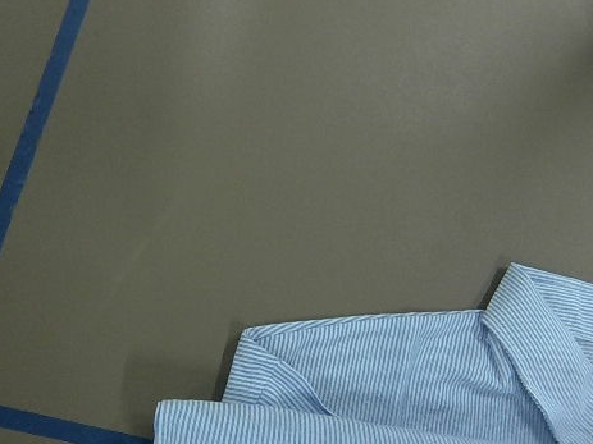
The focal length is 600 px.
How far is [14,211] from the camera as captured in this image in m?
0.30

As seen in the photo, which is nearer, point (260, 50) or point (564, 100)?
point (260, 50)

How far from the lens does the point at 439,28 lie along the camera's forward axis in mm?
393

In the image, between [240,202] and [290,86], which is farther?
[290,86]

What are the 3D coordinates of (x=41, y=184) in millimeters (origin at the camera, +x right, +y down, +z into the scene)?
(-133, -19, 308)

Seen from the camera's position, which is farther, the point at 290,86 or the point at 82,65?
the point at 290,86

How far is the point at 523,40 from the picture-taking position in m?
0.41

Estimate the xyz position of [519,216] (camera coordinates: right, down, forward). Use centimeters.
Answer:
(14.0, -0.3, 38.0)

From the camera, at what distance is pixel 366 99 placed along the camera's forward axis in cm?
36.8

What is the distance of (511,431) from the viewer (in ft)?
1.14

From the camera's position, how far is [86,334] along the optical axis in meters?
0.30

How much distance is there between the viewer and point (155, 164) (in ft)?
1.07

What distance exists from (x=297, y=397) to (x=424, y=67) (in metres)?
0.22

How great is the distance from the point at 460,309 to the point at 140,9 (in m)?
0.26

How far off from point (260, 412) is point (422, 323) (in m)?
0.11

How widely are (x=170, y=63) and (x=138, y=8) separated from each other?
3.6cm

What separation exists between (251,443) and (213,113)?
7.12 inches

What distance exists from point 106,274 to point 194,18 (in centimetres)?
15.6

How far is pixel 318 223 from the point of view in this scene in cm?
34.4

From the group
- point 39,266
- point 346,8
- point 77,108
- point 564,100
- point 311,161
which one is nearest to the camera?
point 39,266

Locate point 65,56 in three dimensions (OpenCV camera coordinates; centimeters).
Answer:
(-12.5, -9.0, 32.5)

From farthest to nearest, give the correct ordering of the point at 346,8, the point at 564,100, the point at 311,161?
the point at 564,100
the point at 346,8
the point at 311,161

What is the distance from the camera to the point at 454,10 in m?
0.40
